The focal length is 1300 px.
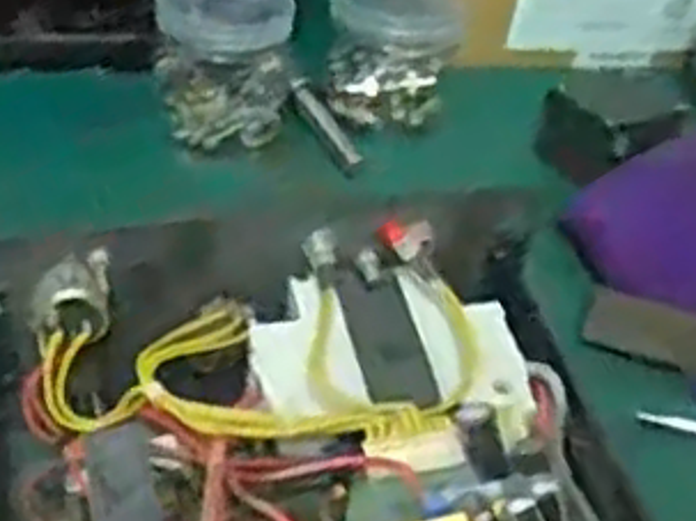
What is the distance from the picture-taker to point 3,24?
63.6 cm

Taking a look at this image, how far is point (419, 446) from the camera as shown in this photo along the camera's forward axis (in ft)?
1.088

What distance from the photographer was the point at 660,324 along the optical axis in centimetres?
55.0

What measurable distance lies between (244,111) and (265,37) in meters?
0.035

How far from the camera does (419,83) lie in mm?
642

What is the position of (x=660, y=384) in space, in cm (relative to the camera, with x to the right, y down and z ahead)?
(12.1, 4.8, 51.6)

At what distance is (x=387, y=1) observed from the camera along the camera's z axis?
63.1 cm

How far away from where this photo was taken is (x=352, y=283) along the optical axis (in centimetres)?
39.4

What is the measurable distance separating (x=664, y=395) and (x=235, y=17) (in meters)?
0.257

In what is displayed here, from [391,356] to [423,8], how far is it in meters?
0.298

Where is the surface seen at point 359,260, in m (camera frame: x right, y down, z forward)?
(0.003, 0.000, 0.397)

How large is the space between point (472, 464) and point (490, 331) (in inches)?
2.81

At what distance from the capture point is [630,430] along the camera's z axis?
489 mm

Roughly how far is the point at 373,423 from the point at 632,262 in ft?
0.864

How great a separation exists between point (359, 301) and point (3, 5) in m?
0.327

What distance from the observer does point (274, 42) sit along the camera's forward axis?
1.964 feet

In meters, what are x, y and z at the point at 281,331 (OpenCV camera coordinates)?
(-0.020, 0.021, 0.387)

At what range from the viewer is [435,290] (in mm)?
388
